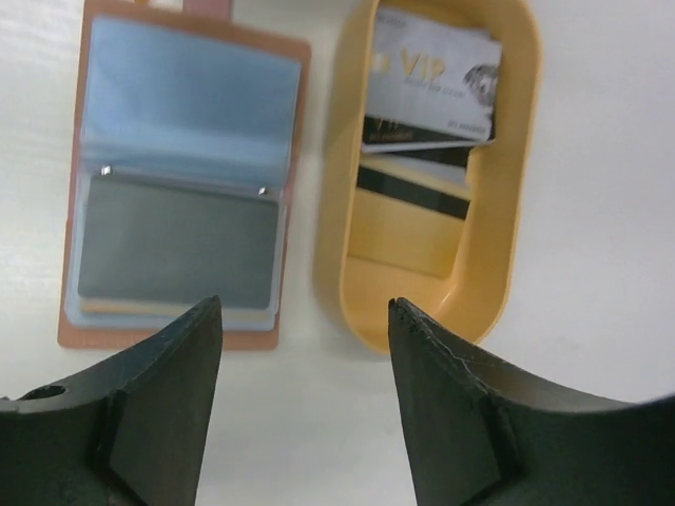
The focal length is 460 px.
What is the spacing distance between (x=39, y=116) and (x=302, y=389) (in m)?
0.187

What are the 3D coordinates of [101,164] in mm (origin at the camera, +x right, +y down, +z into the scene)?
(-105, -39, 195)

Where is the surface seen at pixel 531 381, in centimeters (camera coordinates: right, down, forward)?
(3.5, 2.3, 8.4)

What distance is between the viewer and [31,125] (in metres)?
0.190

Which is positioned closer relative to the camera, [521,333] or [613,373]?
[521,333]

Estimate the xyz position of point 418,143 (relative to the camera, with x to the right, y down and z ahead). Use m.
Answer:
(0.042, -0.058, 0.245)

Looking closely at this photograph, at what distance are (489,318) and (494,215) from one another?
5.8 centimetres

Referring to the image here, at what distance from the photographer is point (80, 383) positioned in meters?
0.077

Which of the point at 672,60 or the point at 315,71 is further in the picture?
the point at 672,60

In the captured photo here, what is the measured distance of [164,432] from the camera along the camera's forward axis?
86 millimetres

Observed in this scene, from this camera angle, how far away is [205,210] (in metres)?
0.208

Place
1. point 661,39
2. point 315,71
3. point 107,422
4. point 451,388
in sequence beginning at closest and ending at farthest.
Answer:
point 107,422 < point 451,388 < point 315,71 < point 661,39

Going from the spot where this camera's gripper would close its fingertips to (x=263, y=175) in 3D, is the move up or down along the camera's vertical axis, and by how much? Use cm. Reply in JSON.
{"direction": "up", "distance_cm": 5.5}

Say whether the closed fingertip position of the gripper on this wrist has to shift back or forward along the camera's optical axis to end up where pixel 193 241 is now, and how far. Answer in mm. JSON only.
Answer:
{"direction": "forward", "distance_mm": 57}

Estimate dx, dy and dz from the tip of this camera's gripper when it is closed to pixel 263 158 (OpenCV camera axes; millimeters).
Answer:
(-26, -64, 74)

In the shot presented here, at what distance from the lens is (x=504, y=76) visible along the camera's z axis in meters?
0.259

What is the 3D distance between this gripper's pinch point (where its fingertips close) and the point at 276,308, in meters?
0.084

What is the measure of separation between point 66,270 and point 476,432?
195 mm

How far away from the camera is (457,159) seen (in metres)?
0.271

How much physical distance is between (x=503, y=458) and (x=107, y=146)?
0.646 feet

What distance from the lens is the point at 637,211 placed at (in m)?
0.350

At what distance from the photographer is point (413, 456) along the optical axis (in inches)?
4.49

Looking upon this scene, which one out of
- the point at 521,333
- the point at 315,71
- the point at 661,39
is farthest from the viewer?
the point at 661,39

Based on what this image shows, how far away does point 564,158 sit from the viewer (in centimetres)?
31.5

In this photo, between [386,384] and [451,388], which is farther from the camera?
[386,384]

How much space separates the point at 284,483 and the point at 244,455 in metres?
0.031

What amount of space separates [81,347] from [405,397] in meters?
0.159
